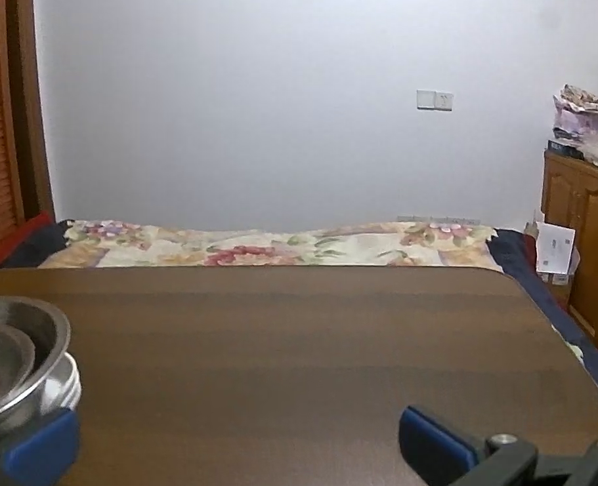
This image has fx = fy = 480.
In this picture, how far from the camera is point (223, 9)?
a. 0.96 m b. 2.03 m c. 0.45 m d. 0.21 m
b
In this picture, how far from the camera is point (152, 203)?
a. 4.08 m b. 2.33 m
b
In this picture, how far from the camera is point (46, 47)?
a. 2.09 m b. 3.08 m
a
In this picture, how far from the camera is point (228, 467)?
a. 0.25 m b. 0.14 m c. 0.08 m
a
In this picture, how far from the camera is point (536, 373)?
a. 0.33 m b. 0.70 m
a
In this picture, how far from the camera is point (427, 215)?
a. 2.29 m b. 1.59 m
a
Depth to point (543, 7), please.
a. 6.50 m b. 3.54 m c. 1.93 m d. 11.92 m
c
